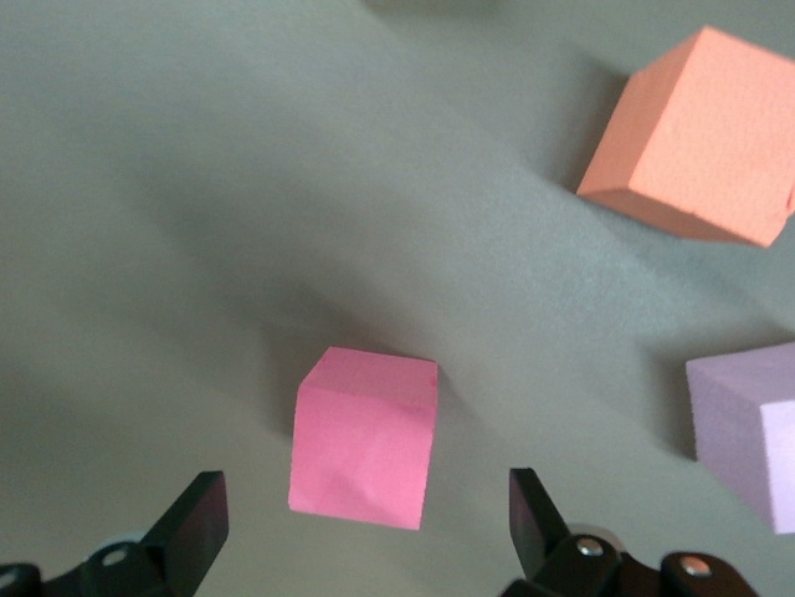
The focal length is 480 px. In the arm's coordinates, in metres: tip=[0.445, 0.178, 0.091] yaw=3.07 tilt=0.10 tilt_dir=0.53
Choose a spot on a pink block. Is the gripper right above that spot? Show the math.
Pink block: at (365, 409)
Where the gripper would land: (379, 436)
Gap right in the picture ≈ -0.005 m
Gap up in the picture ≈ 0.012 m
Picture right, in the arm's axes = (cos(yaw), sin(yaw)) = (cos(3.07), sin(3.07)) = (-0.997, 0.072)
Picture up, in the arm's axes = (-sin(yaw), cos(yaw)) = (-0.072, -0.997)
Move = gap right · picture right + gap up · picture up = -0.005 · (-0.997, 0.072) + 0.012 · (-0.072, -0.997) = (0.004, -0.012) m
Target = tip + move = (0.445, 0.178) + (0.004, -0.012) = (0.449, 0.166) m
Length of the move = √(0.004² + (-0.012)²) = 0.013 m
Lined up (within 0.02 m)? 0.013 < 0.02, so yes
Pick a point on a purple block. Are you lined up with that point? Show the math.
Purple block: at (740, 391)
Where the gripper would land: (379, 436)
Gap right in the picture ≈ 0.156 m
Gap up in the picture ≈ 0.010 m
Picture right, in the arm's axes = (cos(yaw), sin(yaw)) = (cos(3.07), sin(3.07)) = (-0.997, 0.072)
Picture up, in the arm's axes = (-sin(yaw), cos(yaw)) = (-0.072, -0.997)
Move = gap right · picture right + gap up · picture up = 0.156 · (-0.997, 0.072) + 0.010 · (-0.072, -0.997) = (-0.156, 0.001) m
Target = tip + move = (0.445, 0.178) + (-0.156, 0.001) = (0.289, 0.179) m
Length of the move = √((-0.156)² + 0.001²) = 0.156 m
Lined up (within 0.02 m)? 0.156 ≥ 0.02, so no
